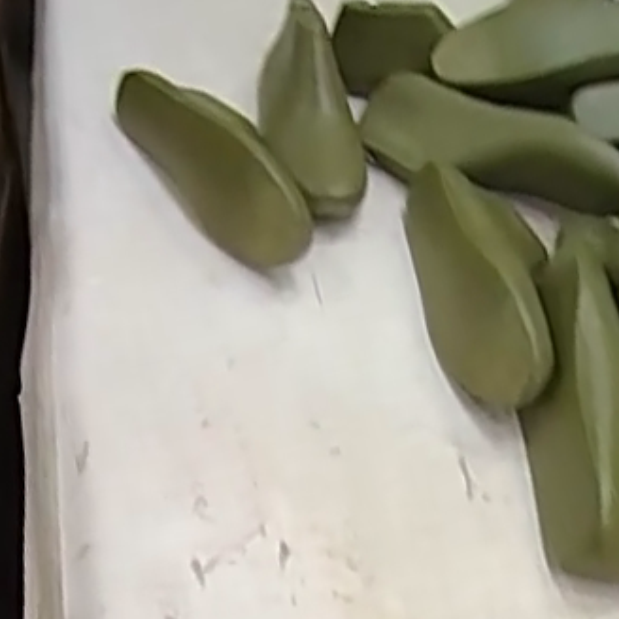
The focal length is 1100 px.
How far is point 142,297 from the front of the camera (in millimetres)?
784

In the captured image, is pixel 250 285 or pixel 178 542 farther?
pixel 250 285

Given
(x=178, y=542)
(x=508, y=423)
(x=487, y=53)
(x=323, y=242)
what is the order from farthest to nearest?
1. (x=487, y=53)
2. (x=323, y=242)
3. (x=508, y=423)
4. (x=178, y=542)

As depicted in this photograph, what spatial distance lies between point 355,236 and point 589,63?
0.251m

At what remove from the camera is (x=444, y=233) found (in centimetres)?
81.2

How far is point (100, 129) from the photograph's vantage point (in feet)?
2.930

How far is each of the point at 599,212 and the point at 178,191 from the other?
1.120 ft

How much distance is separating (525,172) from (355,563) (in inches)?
15.16

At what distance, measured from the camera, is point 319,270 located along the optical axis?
0.823 metres

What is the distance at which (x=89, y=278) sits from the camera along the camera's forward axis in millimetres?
798

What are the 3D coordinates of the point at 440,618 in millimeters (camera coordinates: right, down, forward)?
(74, 174, 627)

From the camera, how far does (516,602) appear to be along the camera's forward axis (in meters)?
0.641

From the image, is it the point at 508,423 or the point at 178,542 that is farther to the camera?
the point at 508,423

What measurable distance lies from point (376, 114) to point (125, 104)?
0.702ft

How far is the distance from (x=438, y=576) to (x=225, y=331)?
8.99 inches

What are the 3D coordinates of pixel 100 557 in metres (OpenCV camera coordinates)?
(-0.119, 0.141, 0.628)

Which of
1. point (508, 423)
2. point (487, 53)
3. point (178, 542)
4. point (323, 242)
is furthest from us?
point (487, 53)

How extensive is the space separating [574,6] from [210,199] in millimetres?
359

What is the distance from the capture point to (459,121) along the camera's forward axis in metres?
0.920

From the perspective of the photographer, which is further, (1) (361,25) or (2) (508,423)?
(1) (361,25)

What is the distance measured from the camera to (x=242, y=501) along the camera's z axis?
26.13 inches

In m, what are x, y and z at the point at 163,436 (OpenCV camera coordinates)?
(-0.091, 0.079, 0.686)

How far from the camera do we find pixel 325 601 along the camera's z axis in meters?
0.628
